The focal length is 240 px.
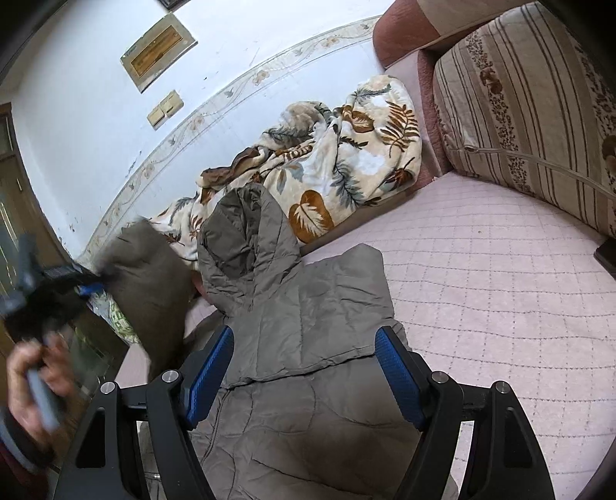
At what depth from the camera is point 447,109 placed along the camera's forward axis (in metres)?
0.401

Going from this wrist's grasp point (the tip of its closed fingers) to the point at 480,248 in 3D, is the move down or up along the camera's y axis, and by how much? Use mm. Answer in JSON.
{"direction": "up", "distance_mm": 62}

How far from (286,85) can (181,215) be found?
1.944 feet

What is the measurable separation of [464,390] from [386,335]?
0.046 metres

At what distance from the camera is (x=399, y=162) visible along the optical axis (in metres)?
0.481

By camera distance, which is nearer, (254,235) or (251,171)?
(254,235)

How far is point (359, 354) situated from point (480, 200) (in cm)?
39.0

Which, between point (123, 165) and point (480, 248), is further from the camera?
point (123, 165)

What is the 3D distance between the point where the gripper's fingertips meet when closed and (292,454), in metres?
0.163

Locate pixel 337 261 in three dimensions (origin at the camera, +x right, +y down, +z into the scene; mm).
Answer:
(51, -5, 370)

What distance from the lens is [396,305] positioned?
0.314 meters

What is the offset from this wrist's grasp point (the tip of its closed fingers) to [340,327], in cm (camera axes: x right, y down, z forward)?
(4.1, 3.6, 13.9)

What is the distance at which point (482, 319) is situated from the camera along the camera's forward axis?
0.210 metres

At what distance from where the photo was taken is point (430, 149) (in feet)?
1.696

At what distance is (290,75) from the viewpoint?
2.129ft

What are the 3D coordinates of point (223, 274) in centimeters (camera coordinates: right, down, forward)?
(-19.5, 2.3, 54.6)

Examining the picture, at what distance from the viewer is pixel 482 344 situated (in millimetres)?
190

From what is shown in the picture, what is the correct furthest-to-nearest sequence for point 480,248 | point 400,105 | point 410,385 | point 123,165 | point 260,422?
point 123,165
point 400,105
point 480,248
point 260,422
point 410,385

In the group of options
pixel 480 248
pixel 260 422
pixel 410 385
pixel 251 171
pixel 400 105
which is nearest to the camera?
pixel 410 385

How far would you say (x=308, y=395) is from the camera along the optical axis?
0.787 feet

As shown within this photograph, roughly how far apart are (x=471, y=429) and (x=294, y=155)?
0.704 metres

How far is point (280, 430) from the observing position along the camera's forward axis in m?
0.214

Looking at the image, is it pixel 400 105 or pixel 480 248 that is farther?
pixel 400 105

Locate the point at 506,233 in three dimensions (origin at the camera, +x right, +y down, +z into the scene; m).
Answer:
(0.318, -0.050, 0.271)

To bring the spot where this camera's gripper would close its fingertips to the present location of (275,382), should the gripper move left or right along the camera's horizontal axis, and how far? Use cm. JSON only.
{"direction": "left", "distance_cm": 3.9}

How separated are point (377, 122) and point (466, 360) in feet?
1.883

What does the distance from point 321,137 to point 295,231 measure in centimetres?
29.8
